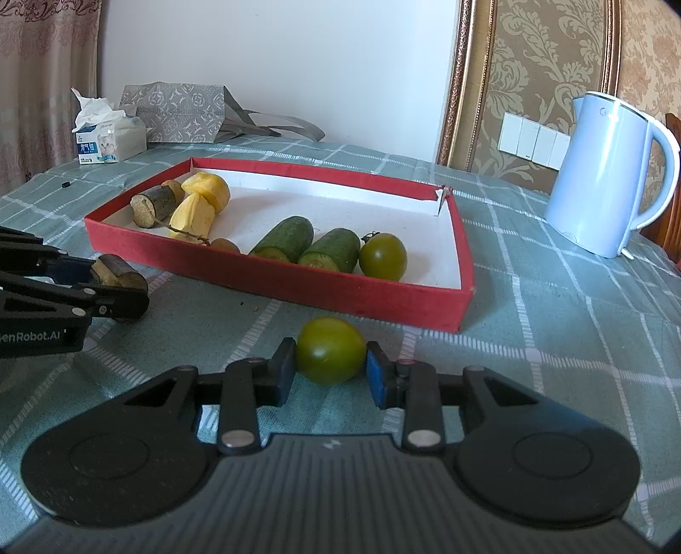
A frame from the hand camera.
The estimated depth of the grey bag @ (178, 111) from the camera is 20.8 in.
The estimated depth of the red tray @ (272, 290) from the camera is 8.0 in.
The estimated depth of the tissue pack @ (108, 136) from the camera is 17.1 in.
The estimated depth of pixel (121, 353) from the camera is 6.0 in.
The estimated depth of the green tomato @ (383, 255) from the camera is 8.3 in.
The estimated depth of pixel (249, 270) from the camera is 7.8 in.
